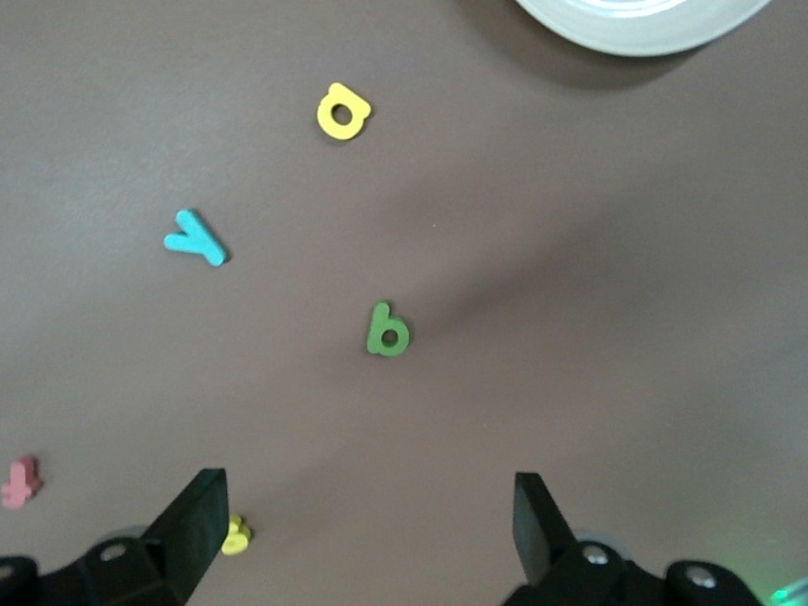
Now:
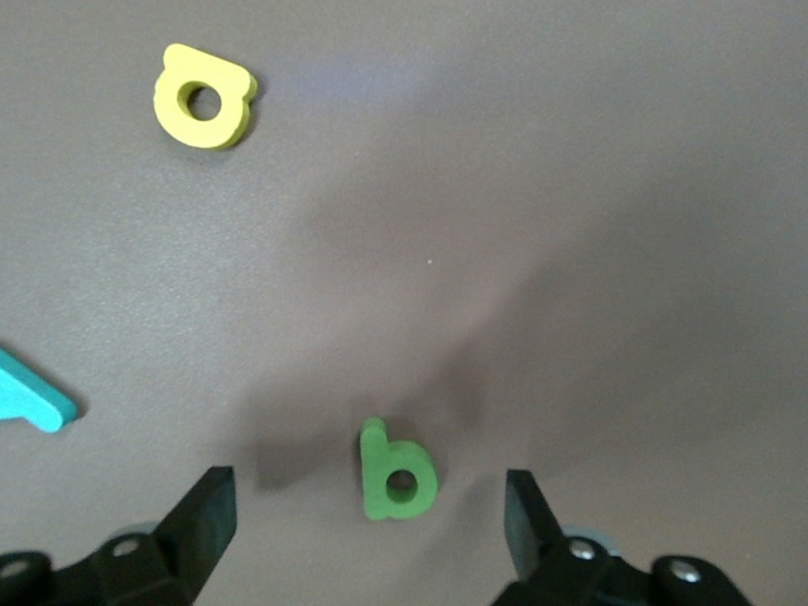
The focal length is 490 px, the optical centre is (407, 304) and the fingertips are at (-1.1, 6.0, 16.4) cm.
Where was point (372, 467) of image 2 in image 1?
[376, 325]
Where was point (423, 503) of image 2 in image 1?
[399, 349]
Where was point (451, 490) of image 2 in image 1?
[415, 347]
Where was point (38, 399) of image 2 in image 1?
[212, 246]
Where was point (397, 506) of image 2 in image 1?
[384, 348]
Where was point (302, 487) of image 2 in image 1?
[334, 329]
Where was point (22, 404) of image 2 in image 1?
[204, 247]
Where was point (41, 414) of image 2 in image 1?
[211, 255]
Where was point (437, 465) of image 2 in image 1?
[412, 331]
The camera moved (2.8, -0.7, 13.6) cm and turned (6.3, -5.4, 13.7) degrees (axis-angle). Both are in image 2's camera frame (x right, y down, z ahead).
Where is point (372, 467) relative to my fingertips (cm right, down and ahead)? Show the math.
In image 1: (376, 325)
Lens distortion: small
Corrected for the turn = (376, 325) rotated by (-6.3, 5.4, -13.7) degrees = (434, 380)
Parallax in y = 380 − 467 = -87 px
Pixels from centre = 380 − 304 = 76 px
Depth = (focal length × move down − pixels from centre × move ahead) ÷ parallax = (490 × (-0.7) − 76 × 13.6) ÷ (-87) = (-343 − 1033.6) ÷ (-87) = -1376.6 ÷ (-87) = 15.8 cm
Right of the camera = (x − centre x) × depth ÷ focal length = (372 − 407) × 15.8 ÷ 490 = -1.1 cm
Down from the camera = (y − centre y) × depth ÷ focal length = (467 − 304) × 15.8 ÷ 490 = 5.3 cm
Offset = (right, down, depth) − fingertips = (-1.1, 5.3, 15.8) − (-1.1, 6.0, 16.4) = (0.0, -0.7, -0.6) cm
Between the fingers? yes
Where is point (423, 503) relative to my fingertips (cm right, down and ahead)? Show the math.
In image 1: (399, 349)
Lens distortion: small
Corrected for the turn = (399, 349) rotated by (-6.3, 5.4, -13.7) degrees = (463, 399)
Parallax in y = 399 − 503 = -104 px
Pixels from centre = 399 − 304 = 95 px
Depth = (focal length × move down − pixels from centre × move ahead) ÷ parallax = (490 × (-0.7) − 95 × 13.6) ÷ (-104) = (-343 − 1292) ÷ (-104) = -1635 ÷ (-104) = 15.7 cm
Right of the camera = (x − centre x) × depth ÷ focal length = (423 − 407) × 15.7 ÷ 490 = 0.5 cm
Down from the camera = (y − centre y) × depth ÷ focal length = (503 − 304) × 15.7 ÷ 490 = 6.4 cm
Offset = (right, down, depth) − fingertips = (0.5, 6.4, 15.7) − (-1.1, 6.0, 16.4) = (1.6, 0.4, -0.7) cm
Between the fingers? yes
